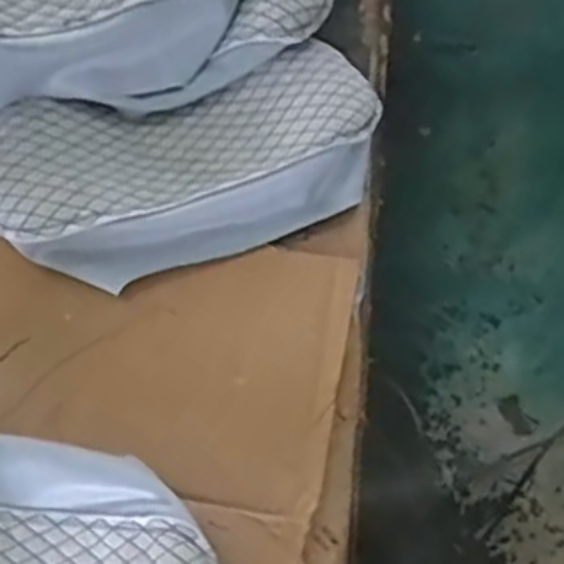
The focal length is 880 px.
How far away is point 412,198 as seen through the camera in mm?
1534

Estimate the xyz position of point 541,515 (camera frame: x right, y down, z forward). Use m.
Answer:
(0.401, 0.360, 1.325)

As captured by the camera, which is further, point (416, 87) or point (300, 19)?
point (416, 87)

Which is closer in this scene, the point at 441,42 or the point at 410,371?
the point at 410,371

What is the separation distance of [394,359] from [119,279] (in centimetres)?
82.3

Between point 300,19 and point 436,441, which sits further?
point 436,441

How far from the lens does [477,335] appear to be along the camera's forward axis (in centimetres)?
145.1

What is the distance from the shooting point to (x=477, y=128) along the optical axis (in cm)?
161.8

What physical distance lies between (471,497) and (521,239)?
459 mm

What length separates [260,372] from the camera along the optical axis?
666 mm

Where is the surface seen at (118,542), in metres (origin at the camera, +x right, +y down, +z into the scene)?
(-0.110, 0.176, 0.587)

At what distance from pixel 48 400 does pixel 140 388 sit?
2.68 inches

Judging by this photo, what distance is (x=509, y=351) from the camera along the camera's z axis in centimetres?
144.0

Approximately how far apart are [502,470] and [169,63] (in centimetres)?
89.9

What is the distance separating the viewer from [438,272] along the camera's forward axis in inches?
58.65

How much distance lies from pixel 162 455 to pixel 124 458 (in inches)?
1.16

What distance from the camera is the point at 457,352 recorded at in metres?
1.44

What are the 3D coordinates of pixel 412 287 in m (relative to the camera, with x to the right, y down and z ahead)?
(0.220, 0.009, 1.479)

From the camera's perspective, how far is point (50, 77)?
70.5cm

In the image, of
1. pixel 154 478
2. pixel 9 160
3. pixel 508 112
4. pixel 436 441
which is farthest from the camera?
pixel 508 112

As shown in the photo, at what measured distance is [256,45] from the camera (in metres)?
0.72

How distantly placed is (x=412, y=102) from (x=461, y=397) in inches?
22.05

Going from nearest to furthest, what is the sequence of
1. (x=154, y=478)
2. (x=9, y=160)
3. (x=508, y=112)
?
(x=154, y=478)
(x=9, y=160)
(x=508, y=112)
